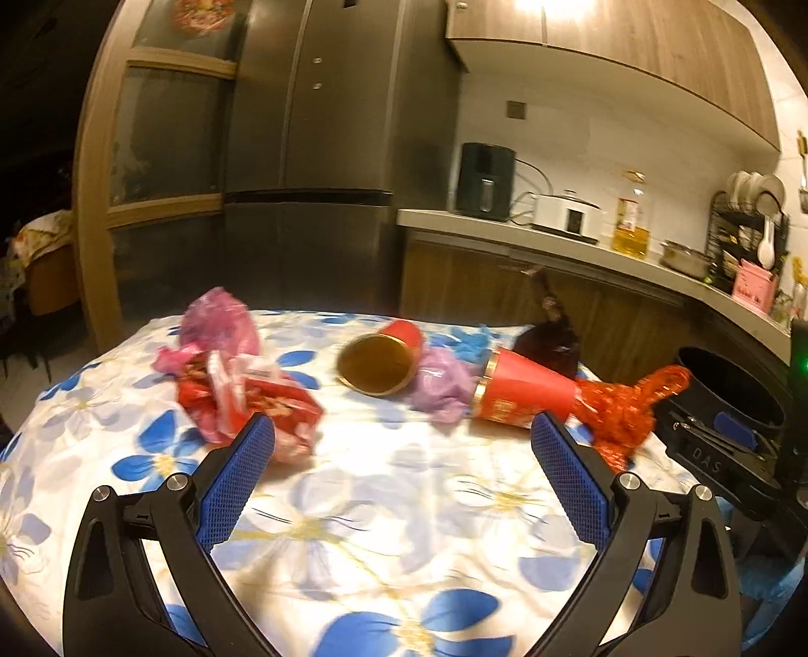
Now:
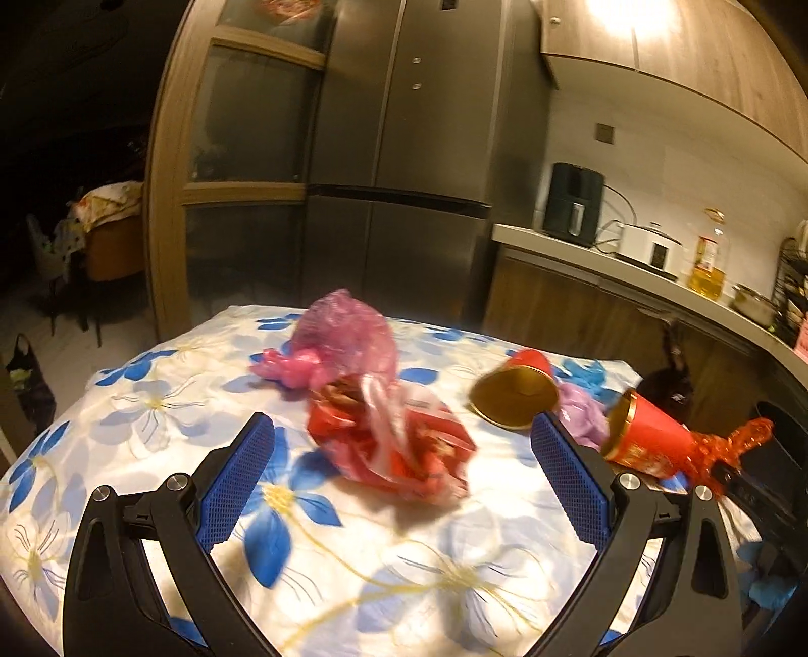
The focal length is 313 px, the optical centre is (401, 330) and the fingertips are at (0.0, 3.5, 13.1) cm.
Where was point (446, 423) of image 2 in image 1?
[288, 389]
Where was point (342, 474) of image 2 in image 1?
[207, 439]
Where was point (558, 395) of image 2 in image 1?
[415, 359]
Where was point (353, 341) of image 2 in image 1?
[222, 330]
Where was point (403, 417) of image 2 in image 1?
[241, 384]
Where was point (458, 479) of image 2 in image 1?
[297, 437]
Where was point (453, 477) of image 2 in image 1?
[289, 435]
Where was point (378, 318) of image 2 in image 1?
[241, 307]
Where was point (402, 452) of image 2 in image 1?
[242, 413]
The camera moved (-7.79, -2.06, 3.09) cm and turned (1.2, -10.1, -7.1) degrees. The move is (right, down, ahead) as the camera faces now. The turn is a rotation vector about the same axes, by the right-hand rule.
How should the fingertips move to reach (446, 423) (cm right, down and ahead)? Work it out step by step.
Match in image 1: (288, 389)
Lens distortion: too large to triangulate
Estimated depth ≈ 19.4 cm
Right of the camera ≈ 2.8 cm
Down from the camera ≈ 6.0 cm
From the fingertips = (right, down, depth) - fingertips = (2.8, 6.0, 19.4) - (0.0, 3.5, 13.1) = (2.8, 2.5, 6.3) cm
Between the fingers? no
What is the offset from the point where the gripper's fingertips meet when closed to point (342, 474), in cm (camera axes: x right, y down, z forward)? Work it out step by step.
Match in image 1: (207, 439)
Lens distortion: too large to triangulate
Estimated depth ≈ 17.1 cm
Right of the camera ≈ -3.6 cm
Down from the camera ≈ 8.6 cm
From the fingertips = (right, down, depth) - fingertips = (-3.6, 8.6, 17.1) - (0.0, 3.5, 13.1) = (-3.6, 5.1, 4.0) cm
Between the fingers? no
